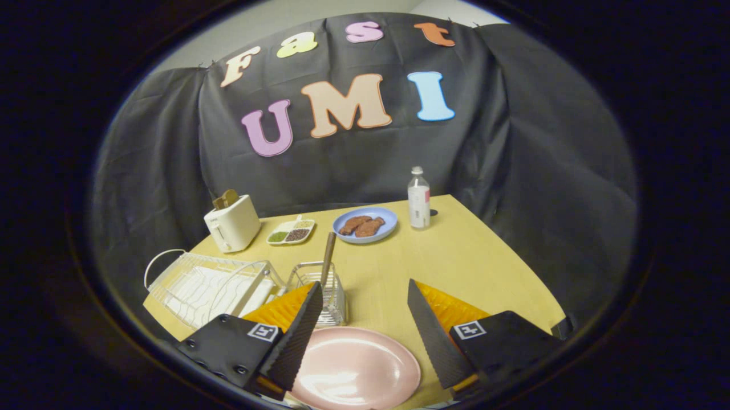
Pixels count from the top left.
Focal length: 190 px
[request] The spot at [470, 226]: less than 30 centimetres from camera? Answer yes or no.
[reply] no
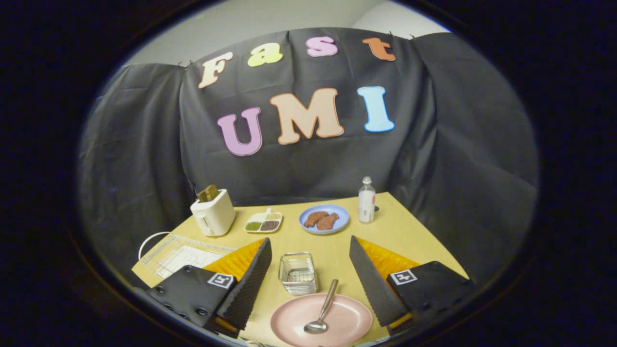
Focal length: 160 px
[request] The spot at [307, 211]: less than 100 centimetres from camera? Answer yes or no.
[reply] yes
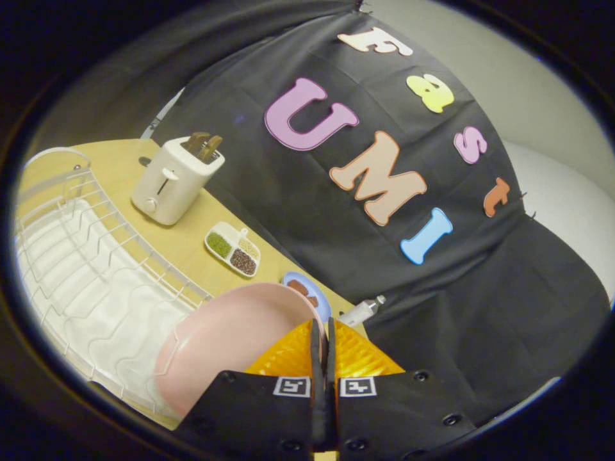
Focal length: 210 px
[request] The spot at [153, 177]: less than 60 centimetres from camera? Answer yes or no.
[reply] yes
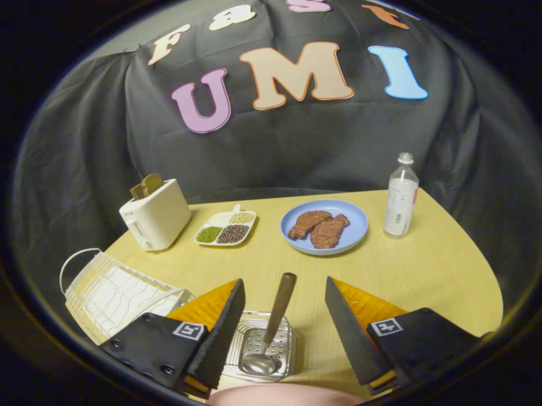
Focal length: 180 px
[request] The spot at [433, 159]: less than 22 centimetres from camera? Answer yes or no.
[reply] no
